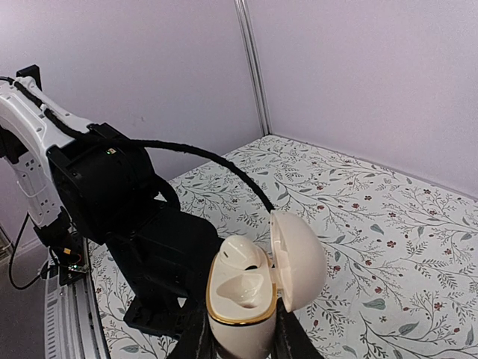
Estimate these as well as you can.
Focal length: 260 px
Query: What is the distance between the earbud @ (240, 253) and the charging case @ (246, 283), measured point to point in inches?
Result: Approx. 0.5 in.
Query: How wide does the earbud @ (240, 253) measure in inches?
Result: Approx. 0.6 in.
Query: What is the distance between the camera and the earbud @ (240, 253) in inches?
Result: Approx. 3.5 in.
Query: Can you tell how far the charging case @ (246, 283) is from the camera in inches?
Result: Approx. 3.1 in.
